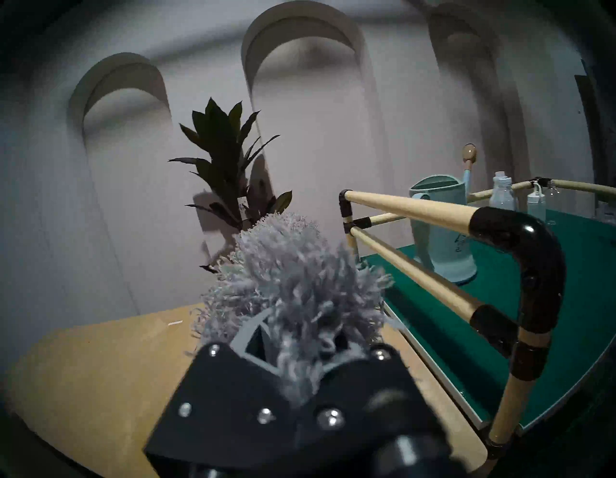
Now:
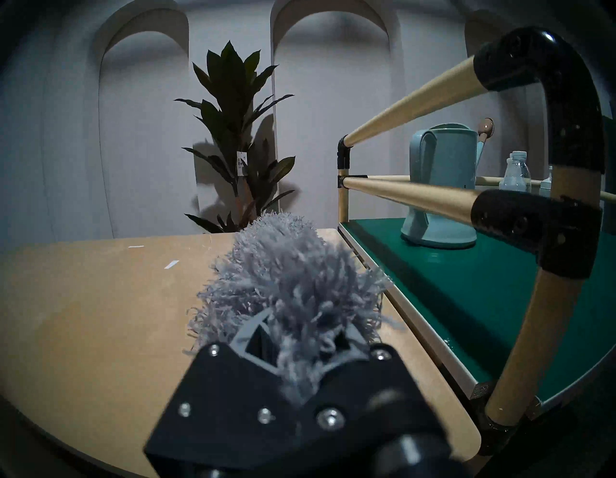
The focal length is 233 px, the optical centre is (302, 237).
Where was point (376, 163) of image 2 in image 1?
[366, 178]
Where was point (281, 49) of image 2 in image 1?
[257, 86]
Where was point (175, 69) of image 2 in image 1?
[159, 122]
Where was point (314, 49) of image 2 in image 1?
[289, 81]
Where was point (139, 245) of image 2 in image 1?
[176, 319]
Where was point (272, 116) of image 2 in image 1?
[262, 156]
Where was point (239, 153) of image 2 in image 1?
[239, 199]
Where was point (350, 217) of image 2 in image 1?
hidden
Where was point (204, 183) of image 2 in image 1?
[210, 230]
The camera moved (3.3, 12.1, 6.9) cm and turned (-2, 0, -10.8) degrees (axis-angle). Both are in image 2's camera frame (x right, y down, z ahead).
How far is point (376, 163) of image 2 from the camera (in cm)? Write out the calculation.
Match in image 1: (366, 178)
Lens distortion: small
With the camera's turn undone = (366, 178) rotated by (2, 0, 10.8) degrees = (377, 183)
Disparity in y = 183 - 163 = 20 px
Pixels from centre = 183 - 237 = -54 px
Depth = (focal length * move down - pixels from centre * move ahead) / disparity = (233 * 12.1 - (-54) * 6.9) / 20 = (2819.3 - (-372.6)) / 20 = 3191.9 / 20 = 159.6 cm
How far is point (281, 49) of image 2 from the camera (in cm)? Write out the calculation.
Match in image 1: (257, 86)
Lens distortion: too large to triangulate
Depth ≈ 139.1 cm
